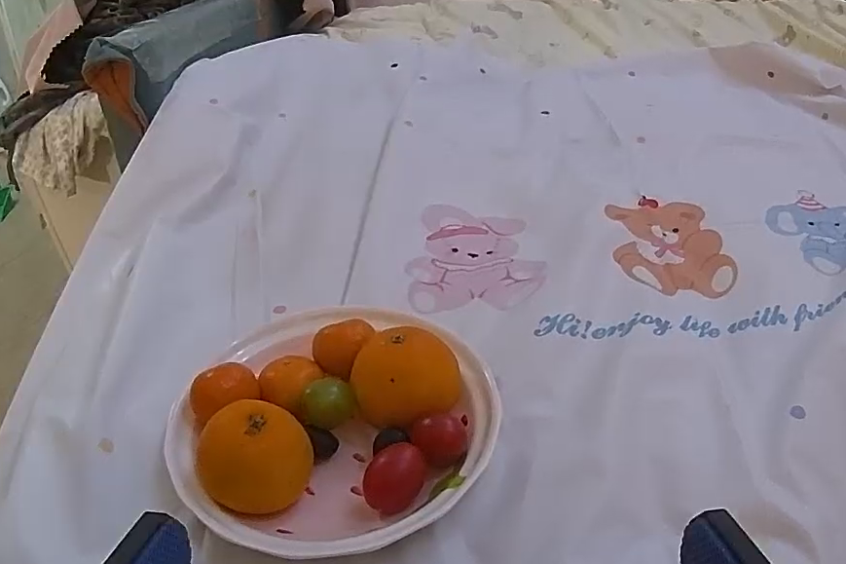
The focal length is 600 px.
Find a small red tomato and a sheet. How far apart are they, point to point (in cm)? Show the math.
Small red tomato: at (396, 473), depth ≈ 30.6 cm
Sheet: at (801, 311), depth ≈ 38.5 cm
Difference across the image ≈ 30.5 cm
Depth difference = 38.5 - 30.6 = 7.9 cm
Total distance = sqrt(difference across the image^2 + depth difference^2) = sqrt(30.5^2 + 7.9^2) = 31.5 cm
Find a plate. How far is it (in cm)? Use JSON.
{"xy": [325, 522], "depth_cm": 31.1}
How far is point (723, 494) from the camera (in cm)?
28.9
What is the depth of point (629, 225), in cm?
49.4
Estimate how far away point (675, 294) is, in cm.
42.2
